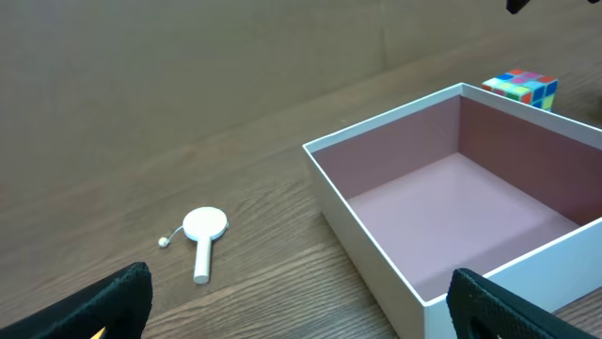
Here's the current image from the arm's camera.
Input: Do we move right or left to line up with the colour cube near (530, 88)? Reply in plain English.
Output: To center on the colour cube near (530, 88), the arm must translate right.
Input: Does the TCP fall short of the colour cube near (530, 88) after 50 cm along its heading? Write 1 for yes and 0 for no.
Output: 0
Input: Need the vertical delta between the gripper's pointing axis and the colour cube near (530, 88) in end-effector coordinates. Give it in cm. Reply in plain English.
Output: Aligning the fingers with the colour cube near (530, 88), as seen in the wrist camera, takes a vertical move of 0.3 cm up.
